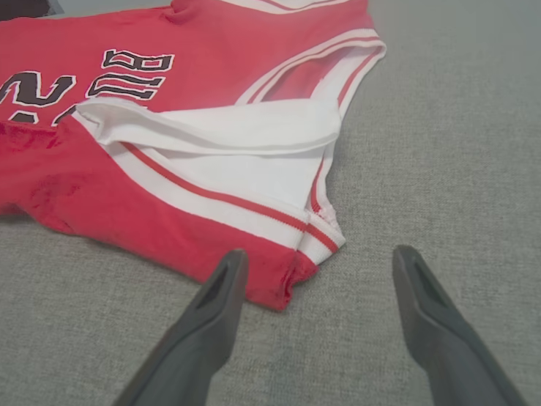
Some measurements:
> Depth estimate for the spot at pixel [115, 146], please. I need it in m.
Around 0.186 metres
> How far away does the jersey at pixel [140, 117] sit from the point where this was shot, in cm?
Around 18.1 centimetres
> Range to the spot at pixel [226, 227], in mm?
Around 147 millimetres
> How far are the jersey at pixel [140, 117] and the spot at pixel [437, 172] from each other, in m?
Around 0.143 metres
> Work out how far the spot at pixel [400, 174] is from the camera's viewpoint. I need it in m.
Around 0.162 metres
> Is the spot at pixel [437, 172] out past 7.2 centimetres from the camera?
Yes
